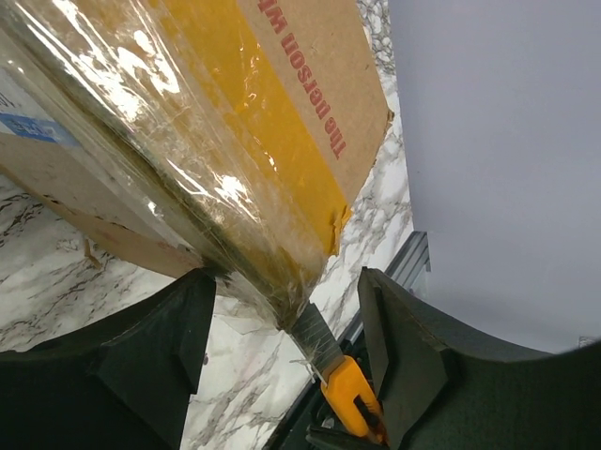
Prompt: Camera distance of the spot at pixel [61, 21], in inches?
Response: ~3 in.

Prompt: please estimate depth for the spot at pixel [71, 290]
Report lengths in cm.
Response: ~21 cm.

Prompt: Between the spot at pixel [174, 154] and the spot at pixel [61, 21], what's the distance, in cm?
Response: ~4 cm.

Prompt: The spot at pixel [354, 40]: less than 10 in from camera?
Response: Yes.

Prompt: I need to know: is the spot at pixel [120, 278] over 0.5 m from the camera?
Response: No.

